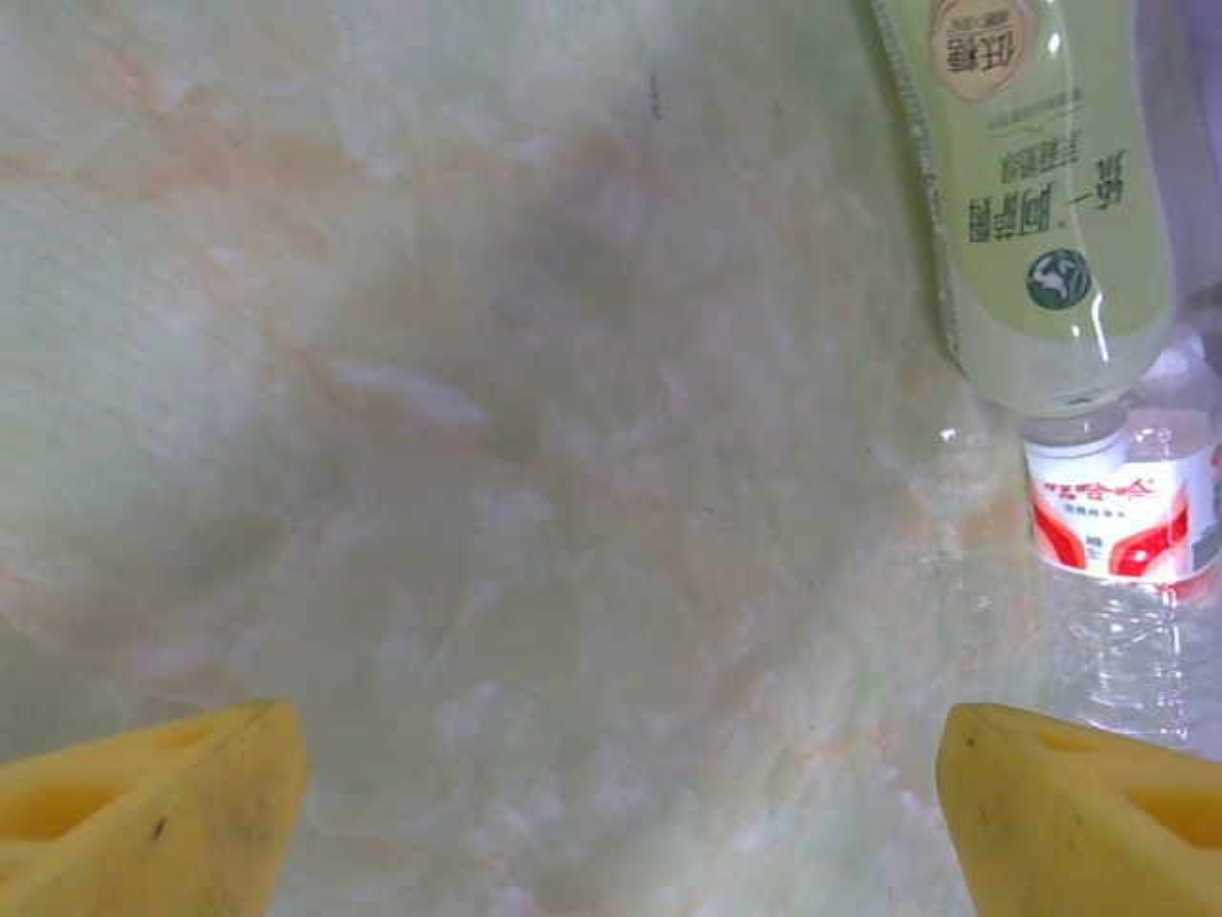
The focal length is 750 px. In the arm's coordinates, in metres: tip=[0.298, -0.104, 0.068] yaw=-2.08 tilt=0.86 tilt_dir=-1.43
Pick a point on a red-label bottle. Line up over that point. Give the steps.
Red-label bottle: at (1127, 516)
Spot straight below the gripper: (417, 612)
Gap right in the image ≈ 0.255 m
Gap up in the image ≈ 0.005 m
Image right, in the arm's axes = (cos(yaw), sin(yaw)) = (cos(-2.08), sin(-2.08)) = (-0.487, -0.873)
Image up, in the arm's axes = (-sin(yaw), cos(yaw)) = (0.873, -0.487)
Move = gap right × image right + gap up × image up = 0.255 × (-0.487, -0.873) + 0.005 × (0.873, -0.487) = (-0.120, -0.225) m
Goal = tip + move = (0.298, -0.104) + (-0.120, -0.225) = (0.178, -0.329) m
Distance to move = √((-0.120)² + (-0.225)²) = 0.255 m
Lined up to begin with (within 0.02 m)? 0.255 ≥ 0.02, so no
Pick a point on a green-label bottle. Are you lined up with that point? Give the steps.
Green-label bottle: at (1030, 172)
Spot straight below the gripper: (417, 612)
Gap right in the image ≈ 0.145 m
Gap up in the image ≈ 0.102 m
Image right, in the arm's axes = (cos(yaw), sin(yaw)) = (cos(-2.08), sin(-2.08)) = (-0.487, -0.873)
Image up, in the arm's axes = (-sin(yaw), cos(yaw)) = (0.873, -0.487)
Move = gap right × image right + gap up × image up = 0.145 × (-0.487, -0.873) + 0.102 × (0.873, -0.487) = (0.018, -0.176) m
Goal = tip + move = (0.298, -0.104) + (0.018, -0.176) = (0.316, -0.280) m
Distance to move = √(0.018² + (-0.176)²) = 0.177 m
Lined up (within 0.02 m)? 0.177 ≥ 0.02, so no
